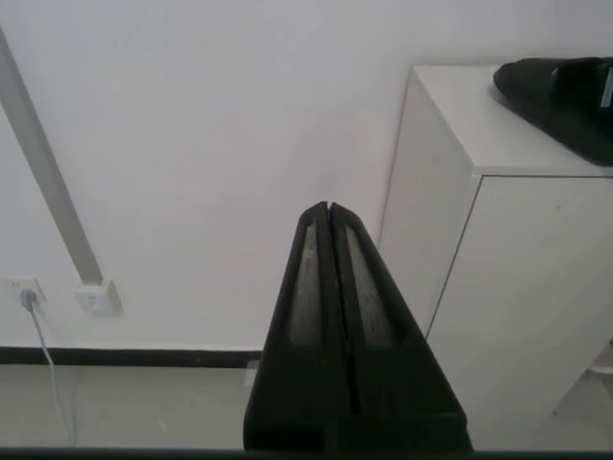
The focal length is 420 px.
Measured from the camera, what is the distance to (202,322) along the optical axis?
993mm

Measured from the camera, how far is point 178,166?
2.365ft

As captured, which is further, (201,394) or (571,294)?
(201,394)

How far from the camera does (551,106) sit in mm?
436

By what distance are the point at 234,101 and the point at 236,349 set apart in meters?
0.650

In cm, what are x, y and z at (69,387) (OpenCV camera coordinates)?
(-60.3, 40.1, 104.2)

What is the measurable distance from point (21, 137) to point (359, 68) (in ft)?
1.778

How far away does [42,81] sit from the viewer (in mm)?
625

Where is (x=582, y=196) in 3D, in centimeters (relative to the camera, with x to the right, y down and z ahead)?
(26.5, -3.2, 41.1)

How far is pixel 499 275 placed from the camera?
477 mm

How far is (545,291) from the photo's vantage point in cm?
50.3

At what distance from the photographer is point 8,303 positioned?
93.9cm

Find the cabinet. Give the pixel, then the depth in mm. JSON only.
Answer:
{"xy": [450, 205], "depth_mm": 452}

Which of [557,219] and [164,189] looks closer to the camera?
[557,219]

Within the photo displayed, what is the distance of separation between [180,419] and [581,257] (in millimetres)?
916

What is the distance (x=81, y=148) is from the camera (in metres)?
0.696

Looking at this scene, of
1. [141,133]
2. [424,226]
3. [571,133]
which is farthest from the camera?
[141,133]

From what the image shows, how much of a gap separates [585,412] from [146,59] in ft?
3.597
